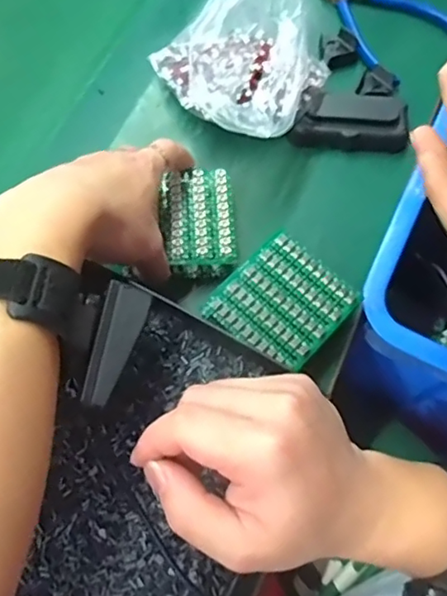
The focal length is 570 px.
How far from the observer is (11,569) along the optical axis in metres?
0.239

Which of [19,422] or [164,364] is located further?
[164,364]

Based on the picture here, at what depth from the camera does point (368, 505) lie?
28.6cm

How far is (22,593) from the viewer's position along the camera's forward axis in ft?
1.103

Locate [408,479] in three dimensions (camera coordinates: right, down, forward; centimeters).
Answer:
(10.0, 9.8, 30.9)

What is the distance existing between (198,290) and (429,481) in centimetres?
21.8

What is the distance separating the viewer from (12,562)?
24.0 cm

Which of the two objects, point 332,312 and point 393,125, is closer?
point 332,312

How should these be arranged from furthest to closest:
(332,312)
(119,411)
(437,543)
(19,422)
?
(332,312), (119,411), (437,543), (19,422)

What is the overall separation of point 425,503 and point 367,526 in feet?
0.124

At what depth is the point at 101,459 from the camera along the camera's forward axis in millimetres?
359

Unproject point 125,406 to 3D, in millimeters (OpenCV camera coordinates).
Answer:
(-62, 68, 363)

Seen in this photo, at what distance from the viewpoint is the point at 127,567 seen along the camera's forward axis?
1.101 feet

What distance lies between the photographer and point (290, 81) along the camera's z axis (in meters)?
0.429

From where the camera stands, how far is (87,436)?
361mm

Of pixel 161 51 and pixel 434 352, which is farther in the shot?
pixel 161 51

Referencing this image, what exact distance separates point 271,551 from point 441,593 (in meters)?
0.108

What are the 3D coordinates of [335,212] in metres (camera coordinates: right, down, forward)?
(0.100, -0.077, 0.504)

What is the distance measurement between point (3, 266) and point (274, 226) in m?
0.287

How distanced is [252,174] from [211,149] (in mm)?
45

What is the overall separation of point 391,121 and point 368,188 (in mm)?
59

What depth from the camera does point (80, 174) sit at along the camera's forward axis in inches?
13.05

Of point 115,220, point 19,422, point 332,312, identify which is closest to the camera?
point 19,422
